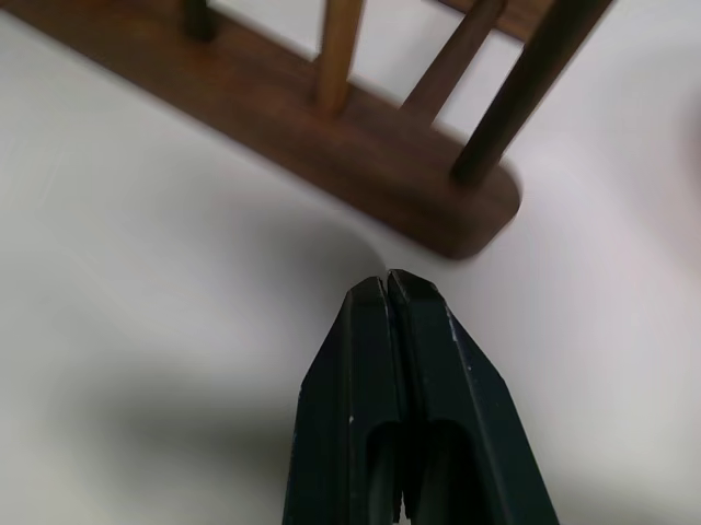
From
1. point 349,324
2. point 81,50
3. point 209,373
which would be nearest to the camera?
point 349,324

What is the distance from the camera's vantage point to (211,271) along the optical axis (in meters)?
0.106

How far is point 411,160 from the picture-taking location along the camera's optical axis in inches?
4.39

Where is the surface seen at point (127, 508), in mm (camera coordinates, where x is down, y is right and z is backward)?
(48, -42, -83)

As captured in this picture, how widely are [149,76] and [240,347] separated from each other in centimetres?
8.3

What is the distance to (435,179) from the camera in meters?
0.110

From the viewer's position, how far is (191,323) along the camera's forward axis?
0.330ft

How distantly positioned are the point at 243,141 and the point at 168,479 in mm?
85

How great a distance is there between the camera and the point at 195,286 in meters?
0.104

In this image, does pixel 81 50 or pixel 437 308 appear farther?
pixel 81 50

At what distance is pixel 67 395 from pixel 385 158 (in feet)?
0.297

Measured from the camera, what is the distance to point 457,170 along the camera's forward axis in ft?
0.356

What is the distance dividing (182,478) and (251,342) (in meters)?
0.030

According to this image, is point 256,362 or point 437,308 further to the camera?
point 256,362

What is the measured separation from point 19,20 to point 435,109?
0.417ft

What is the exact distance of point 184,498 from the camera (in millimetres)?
84

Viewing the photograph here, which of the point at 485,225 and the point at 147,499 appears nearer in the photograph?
the point at 147,499

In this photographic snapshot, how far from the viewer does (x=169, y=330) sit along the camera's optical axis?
0.325ft

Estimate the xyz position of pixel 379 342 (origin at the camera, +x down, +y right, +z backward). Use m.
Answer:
(0.013, 0.005, -0.068)

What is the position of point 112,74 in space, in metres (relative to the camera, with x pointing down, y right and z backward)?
(-0.055, -0.068, -0.125)

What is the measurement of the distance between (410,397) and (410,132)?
0.248 ft

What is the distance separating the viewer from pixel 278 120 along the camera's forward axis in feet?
0.383

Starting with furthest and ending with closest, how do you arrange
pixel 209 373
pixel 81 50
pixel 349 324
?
pixel 81 50
pixel 209 373
pixel 349 324
